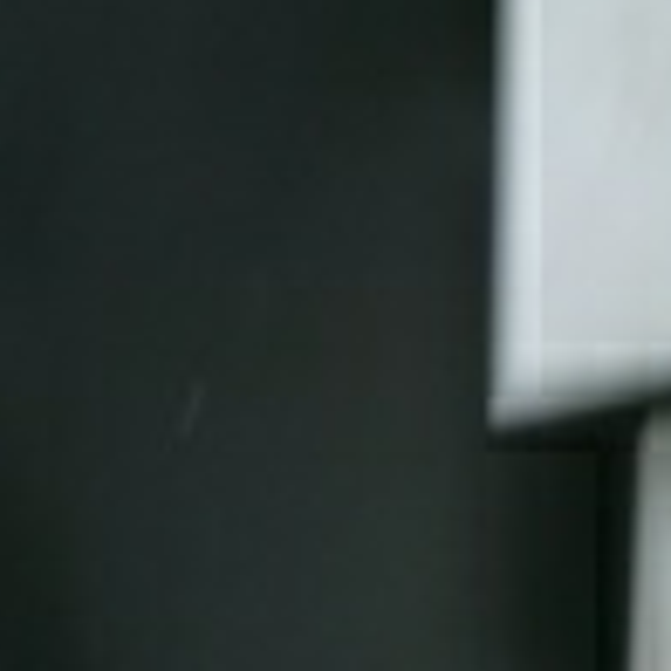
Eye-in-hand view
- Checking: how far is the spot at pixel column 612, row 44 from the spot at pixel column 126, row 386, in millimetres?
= 63
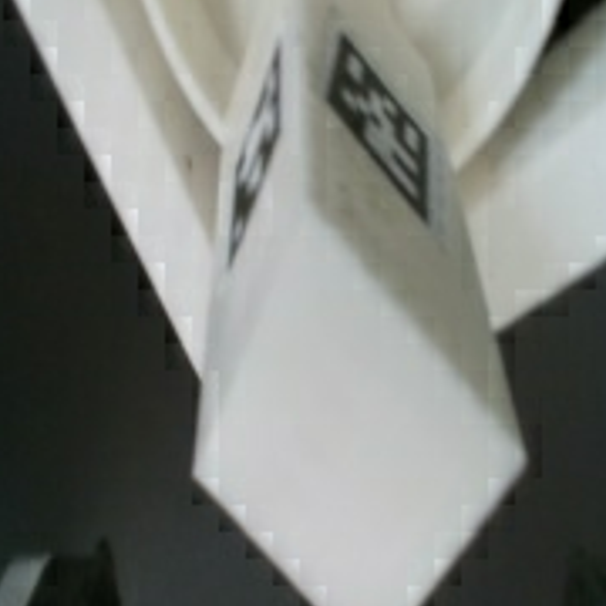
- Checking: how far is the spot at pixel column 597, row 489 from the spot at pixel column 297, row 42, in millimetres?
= 145
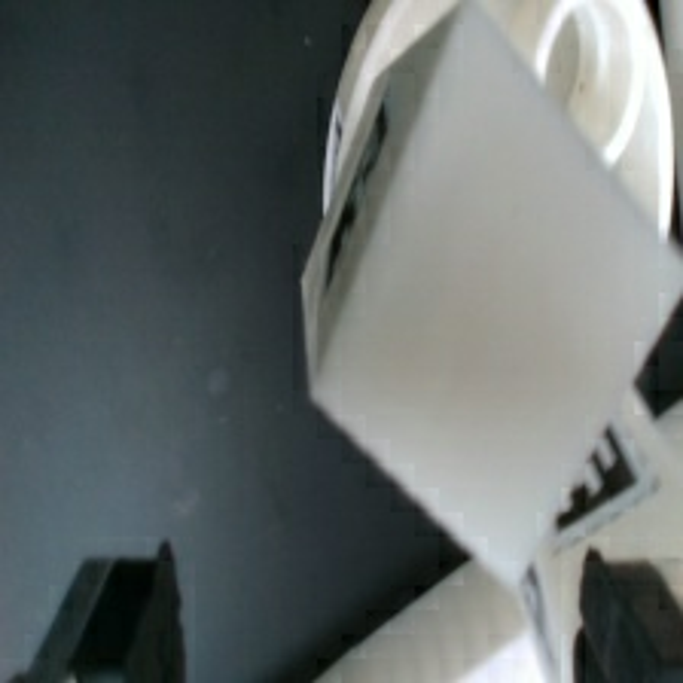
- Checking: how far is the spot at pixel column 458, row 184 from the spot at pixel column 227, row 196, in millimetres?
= 112
